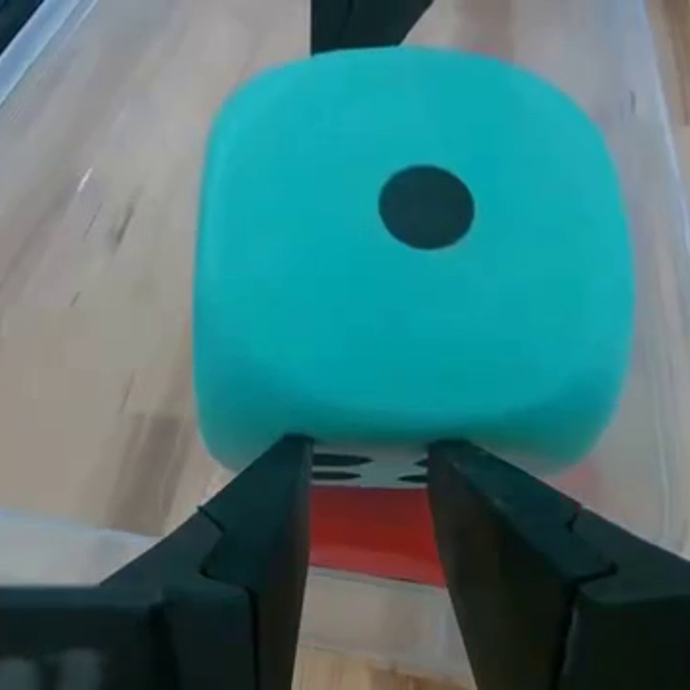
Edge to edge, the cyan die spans 0.079 m.
